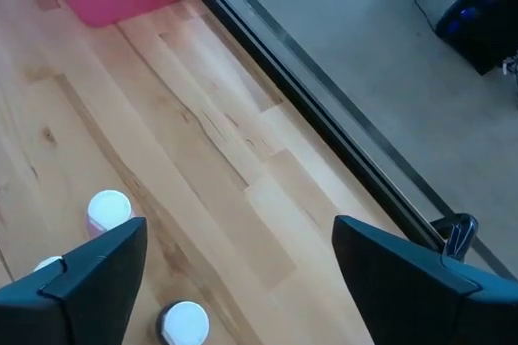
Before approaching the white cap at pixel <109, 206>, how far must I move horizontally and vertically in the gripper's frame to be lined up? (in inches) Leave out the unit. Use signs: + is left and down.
[3.1, 1.4]
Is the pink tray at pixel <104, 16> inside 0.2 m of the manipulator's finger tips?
No
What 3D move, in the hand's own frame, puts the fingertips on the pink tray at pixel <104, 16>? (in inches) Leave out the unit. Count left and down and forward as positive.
[6.0, -4.0, 13.8]
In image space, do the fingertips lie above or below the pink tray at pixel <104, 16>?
Below
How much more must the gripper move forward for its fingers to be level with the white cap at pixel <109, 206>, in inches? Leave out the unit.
3.7
